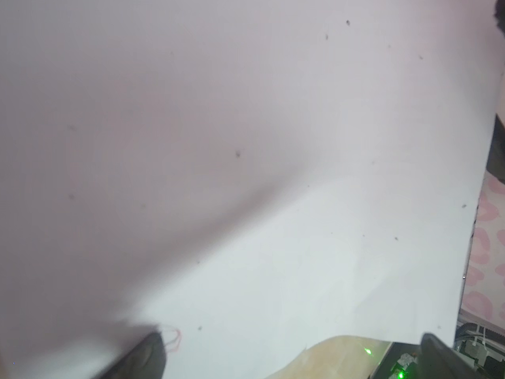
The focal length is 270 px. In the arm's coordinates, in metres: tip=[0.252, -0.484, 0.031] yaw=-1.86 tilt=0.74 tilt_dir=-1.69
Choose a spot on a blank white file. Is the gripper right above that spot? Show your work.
Blank white file: pixel (247, 124)
Spot straight below the gripper: (249, 313)
Error right in the picture ≈ 0.003 m
Error up in the picture ≈ 0.071 m
Picture right, in the arm's axes = (cos(yaw), sin(yaw)) = (cos(-1.86), sin(-1.86)) = (-0.285, -0.958)
Picture up, in the arm's axes = (-sin(yaw), cos(yaw)) = (0.958, -0.285)
Move = error right × picture right + error up × picture up = 0.003 × (-0.285, -0.958) + 0.071 × (0.958, -0.285) = (0.067, -0.023) m
Goal = tip + move = (0.252, -0.484) + (0.067, -0.023) = (0.319, -0.507) m
Distance to move = √(0.067² + (-0.023)²) = 0.071 m
Lined up (within 0.02 m)? 0.071 ≥ 0.02, so no
